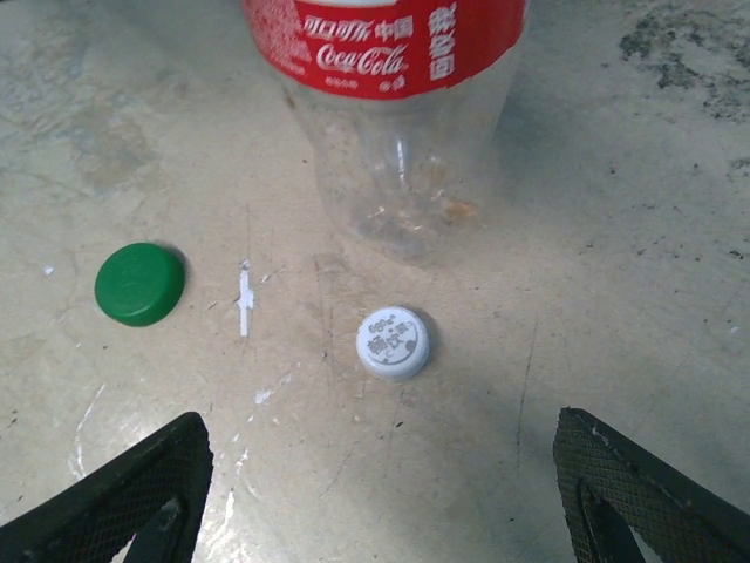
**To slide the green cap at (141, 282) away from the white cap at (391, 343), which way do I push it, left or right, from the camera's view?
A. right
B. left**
B

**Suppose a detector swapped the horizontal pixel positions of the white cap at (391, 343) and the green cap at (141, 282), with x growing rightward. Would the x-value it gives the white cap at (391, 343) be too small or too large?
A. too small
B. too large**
A

